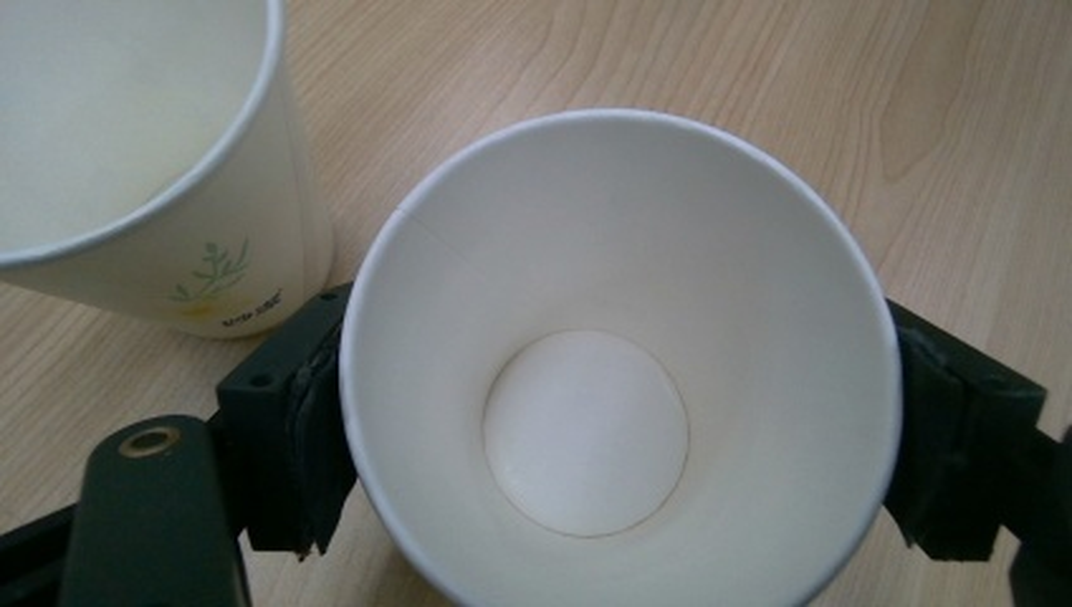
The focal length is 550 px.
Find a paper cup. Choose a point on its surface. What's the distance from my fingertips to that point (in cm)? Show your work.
Where the fingertips would meet: at (584, 313), depth ≈ 11.2 cm
Paper cup: at (620, 367), depth ≈ 13.3 cm
Ahead = object depth - fingertip depth = 13.3 - 11.2 = 2.1 cm
Right of the fingertips ≈ 1.1 cm
Down from the fingertips ≈ 1.4 cm
Distance = sqrt(ahead^2 + right^2 + down^2) = sqrt(2.1^2 + 1.1^2 + 1.4^2) = 2.8 cm
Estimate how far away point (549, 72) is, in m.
0.184
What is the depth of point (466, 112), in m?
0.176
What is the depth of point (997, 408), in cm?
6.3
